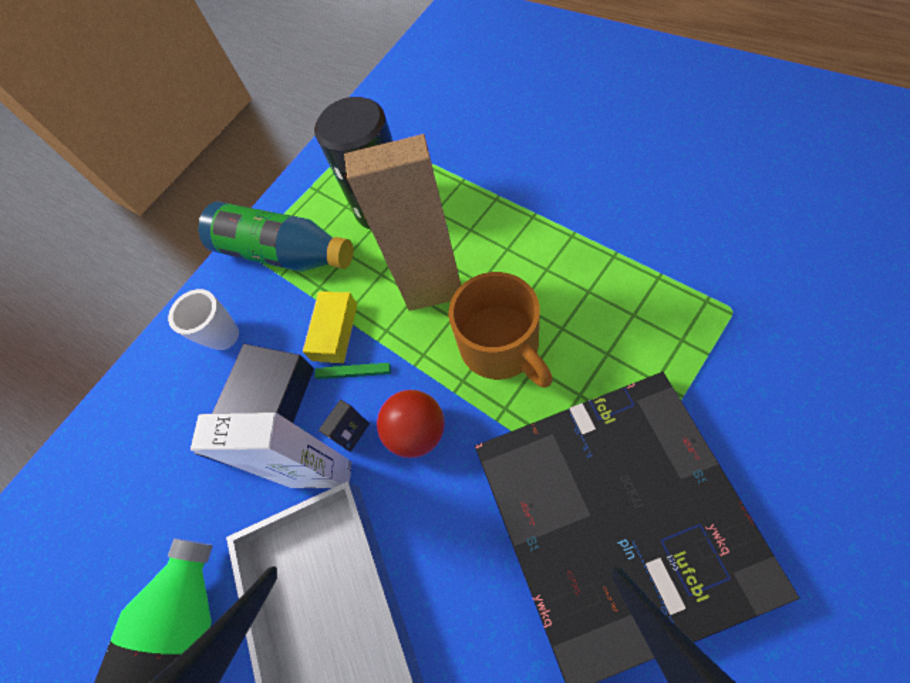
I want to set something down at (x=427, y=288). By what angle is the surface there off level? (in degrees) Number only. 90
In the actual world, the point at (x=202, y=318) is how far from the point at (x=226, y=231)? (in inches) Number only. 3.6
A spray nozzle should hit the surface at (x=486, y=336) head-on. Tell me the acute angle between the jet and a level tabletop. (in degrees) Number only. 90
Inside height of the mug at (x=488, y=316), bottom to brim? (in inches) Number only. 2.1
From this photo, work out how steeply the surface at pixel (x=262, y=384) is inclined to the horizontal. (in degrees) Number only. 0
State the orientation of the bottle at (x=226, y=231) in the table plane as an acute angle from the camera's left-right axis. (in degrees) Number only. 18
